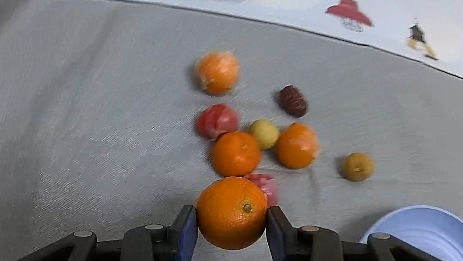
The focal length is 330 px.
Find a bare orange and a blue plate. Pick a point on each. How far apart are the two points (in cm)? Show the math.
Bare orange: pixel (298, 144), depth: about 26.5 cm
Blue plate: pixel (429, 228), depth: about 25.2 cm
Difference in the image plane: about 14.9 cm
Depth difference = 26.5 - 25.2 = 1.3 cm
Total distance = sqrt(difference in the image plane^2 + depth difference^2) = sqrt(14.9^2 + 1.3^2) = 15.0 cm
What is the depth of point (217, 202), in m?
0.148
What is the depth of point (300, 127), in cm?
27.3
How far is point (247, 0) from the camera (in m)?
0.411
